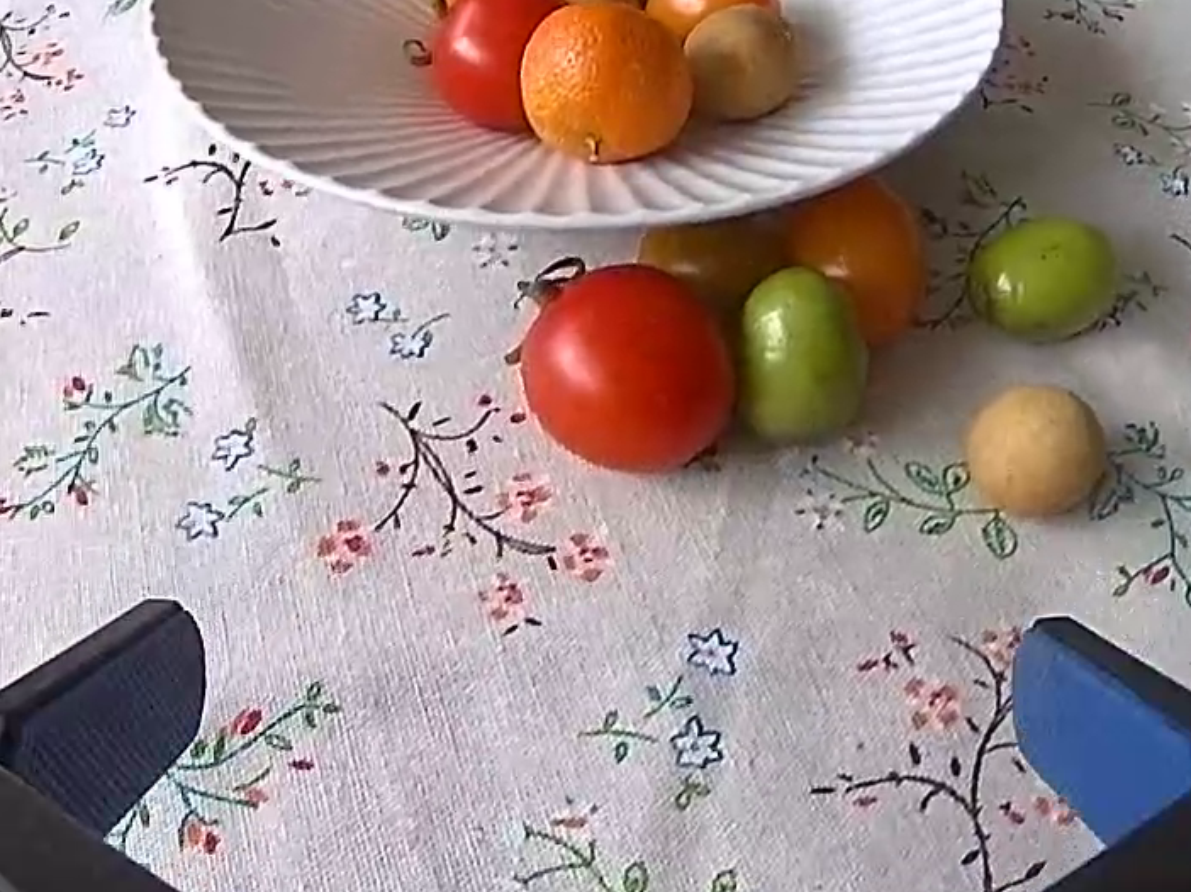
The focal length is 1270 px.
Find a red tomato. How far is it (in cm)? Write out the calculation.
Location: (623, 351)
Edges: (563, 291), (694, 457)
Size in the image = sqrt((694 - 563)**2 + (457 - 291)**2) = 211 px
Actual size ~ 3.8 cm
Distance = focal length * actual size / size in the image = 1270 * 3.8 / 211 = 22.9 cm
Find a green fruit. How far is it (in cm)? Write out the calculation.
Location: (801, 343)
Edges: (805, 268), (805, 440)
Size in the image = 440 - 268 = 172 px
Actual size ~ 3.1 cm
Distance = focal length * actual size / size in the image = 1270 * 3.1 / 172 = 22.9 cm
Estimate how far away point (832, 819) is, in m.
0.189
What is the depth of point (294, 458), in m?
0.236
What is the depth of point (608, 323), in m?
0.223
